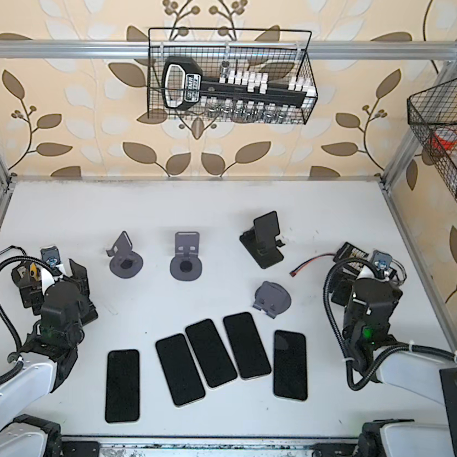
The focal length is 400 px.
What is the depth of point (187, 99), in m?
0.89
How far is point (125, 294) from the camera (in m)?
1.01
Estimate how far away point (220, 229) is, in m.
1.09
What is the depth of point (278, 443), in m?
0.78
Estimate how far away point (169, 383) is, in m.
0.84
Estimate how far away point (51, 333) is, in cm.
68.0
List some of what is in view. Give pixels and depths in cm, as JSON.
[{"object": "dark phone on left stand", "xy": [184, 379], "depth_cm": 85.2}, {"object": "green-cased phone", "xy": [122, 367], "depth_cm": 87.0}, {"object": "red capped item in basket", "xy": [444, 139], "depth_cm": 89.1}, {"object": "black socket set holder", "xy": [184, 82], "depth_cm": 85.1}]
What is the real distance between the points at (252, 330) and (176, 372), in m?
0.20
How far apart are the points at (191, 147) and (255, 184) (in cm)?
22.6
